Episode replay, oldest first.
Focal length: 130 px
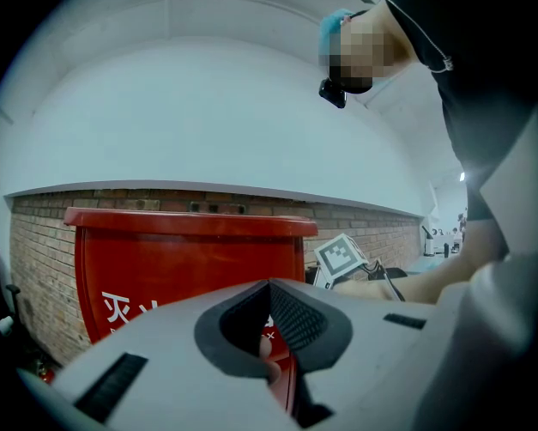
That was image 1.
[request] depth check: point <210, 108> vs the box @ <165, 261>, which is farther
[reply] point <210, 108>
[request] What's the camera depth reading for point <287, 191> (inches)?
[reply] 19.2 inches
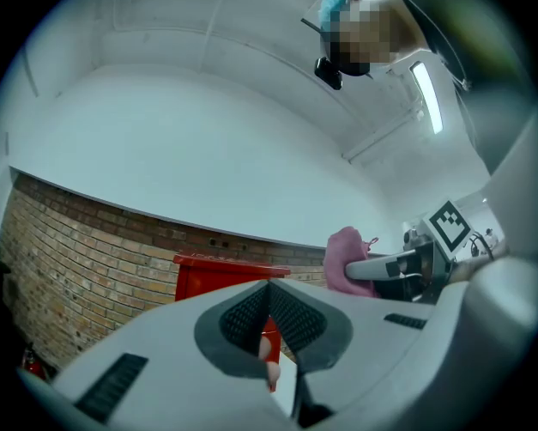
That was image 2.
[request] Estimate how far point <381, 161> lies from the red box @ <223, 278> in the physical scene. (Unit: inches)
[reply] 109.9 inches
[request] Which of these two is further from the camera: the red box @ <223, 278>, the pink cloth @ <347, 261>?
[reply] the red box
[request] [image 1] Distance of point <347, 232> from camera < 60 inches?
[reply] yes
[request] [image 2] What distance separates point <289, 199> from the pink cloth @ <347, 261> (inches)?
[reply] 27.8 inches
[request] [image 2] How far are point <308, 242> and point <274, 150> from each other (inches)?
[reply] 28.2 inches
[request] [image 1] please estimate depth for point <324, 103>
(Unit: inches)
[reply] 26.0 inches
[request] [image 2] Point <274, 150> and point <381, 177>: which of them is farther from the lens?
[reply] point <381, 177>
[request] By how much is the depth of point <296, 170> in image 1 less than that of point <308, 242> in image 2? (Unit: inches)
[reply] 13.6 inches
